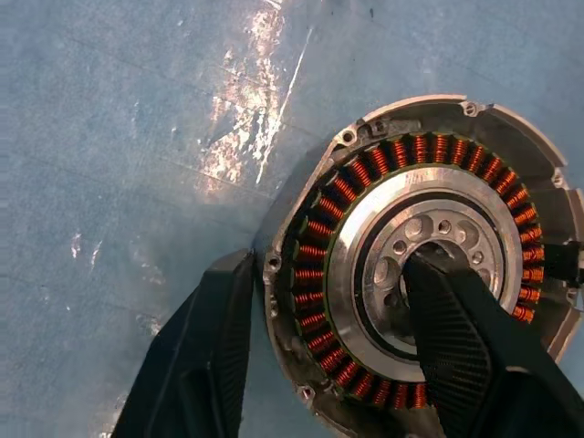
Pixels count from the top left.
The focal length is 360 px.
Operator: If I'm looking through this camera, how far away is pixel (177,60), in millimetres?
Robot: 109 millimetres
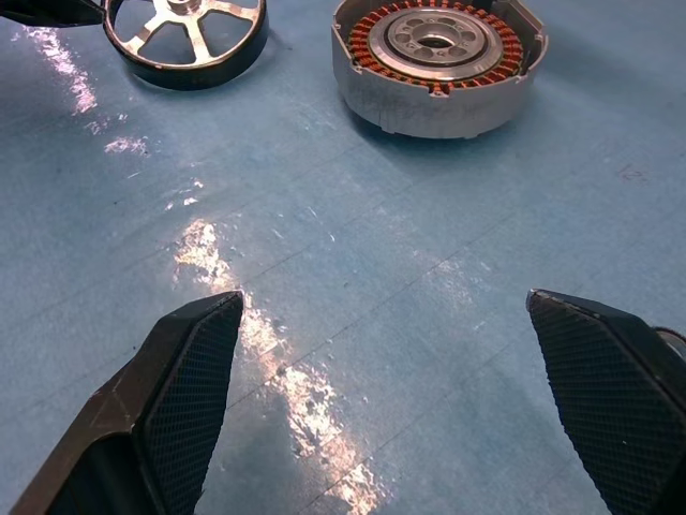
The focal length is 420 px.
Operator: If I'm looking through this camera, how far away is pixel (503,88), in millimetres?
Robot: 185 millimetres
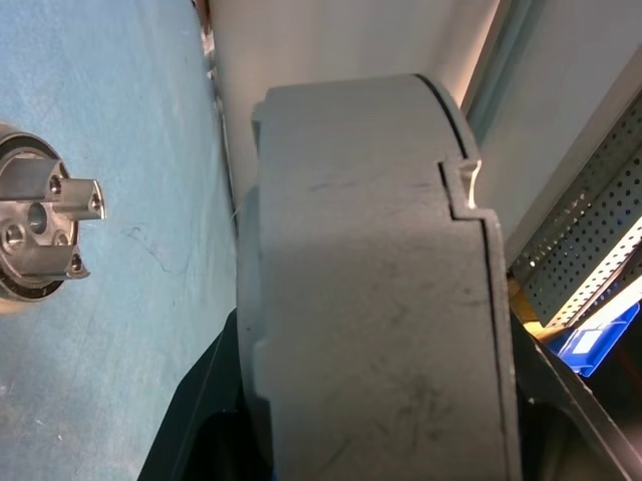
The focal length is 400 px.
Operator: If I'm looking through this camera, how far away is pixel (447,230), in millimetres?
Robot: 62 millimetres
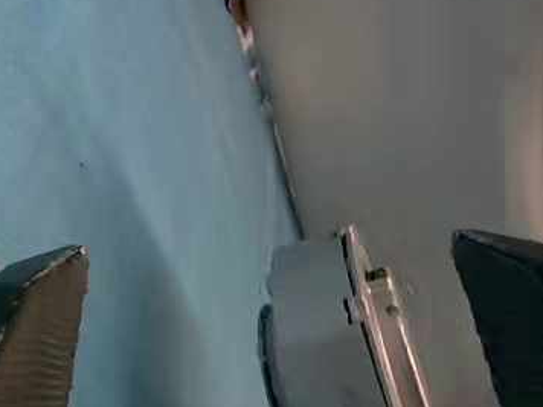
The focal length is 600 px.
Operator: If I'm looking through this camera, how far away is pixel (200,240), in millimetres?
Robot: 306 millimetres
